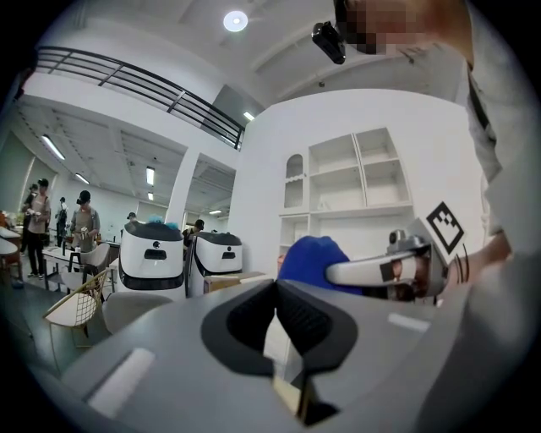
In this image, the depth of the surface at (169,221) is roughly 1.46 m.
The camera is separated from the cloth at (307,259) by 0.14 m.
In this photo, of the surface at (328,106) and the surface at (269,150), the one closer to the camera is the surface at (328,106).
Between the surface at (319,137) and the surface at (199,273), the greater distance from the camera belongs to the surface at (319,137).
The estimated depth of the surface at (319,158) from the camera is 1.20 m.
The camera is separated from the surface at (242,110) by 3.32 m.
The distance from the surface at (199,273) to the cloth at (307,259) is 1.37 m.
